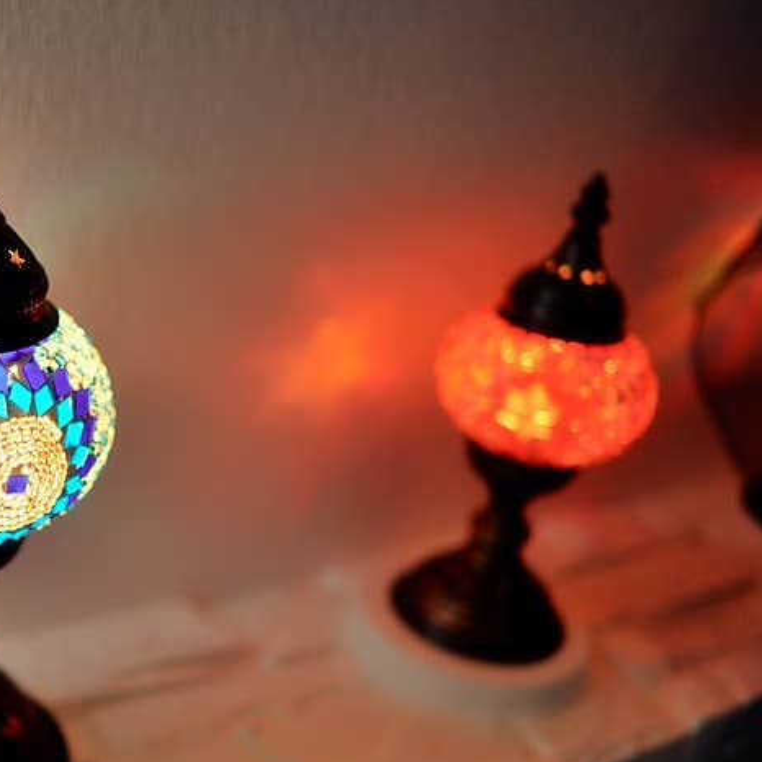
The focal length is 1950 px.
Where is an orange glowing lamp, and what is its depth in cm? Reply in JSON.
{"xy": [528, 437], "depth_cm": 91.3}
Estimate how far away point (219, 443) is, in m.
0.990
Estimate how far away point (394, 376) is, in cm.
103.3
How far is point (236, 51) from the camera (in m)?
0.862
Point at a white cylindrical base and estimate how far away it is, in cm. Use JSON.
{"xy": [443, 667], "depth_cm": 99.8}
